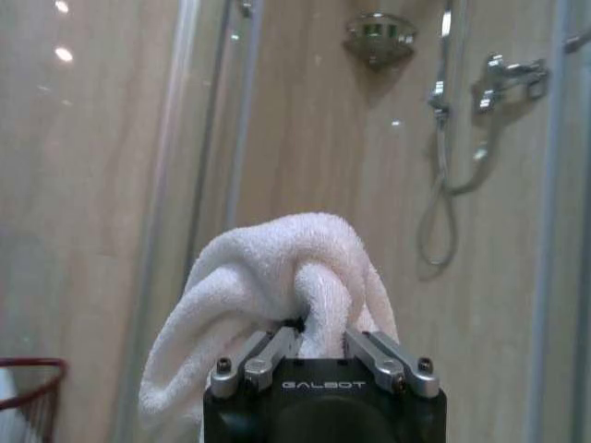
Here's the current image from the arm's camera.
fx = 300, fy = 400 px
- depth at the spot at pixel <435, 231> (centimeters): 106.8
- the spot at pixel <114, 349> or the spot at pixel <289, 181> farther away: spot at pixel <289, 181>
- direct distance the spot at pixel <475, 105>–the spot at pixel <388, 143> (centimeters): 34.0
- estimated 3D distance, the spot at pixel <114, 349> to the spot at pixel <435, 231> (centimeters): 106.5
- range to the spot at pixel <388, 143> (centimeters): 128.0
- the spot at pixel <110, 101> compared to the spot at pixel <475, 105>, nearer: spot at pixel <110, 101>
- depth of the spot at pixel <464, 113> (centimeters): 105.8
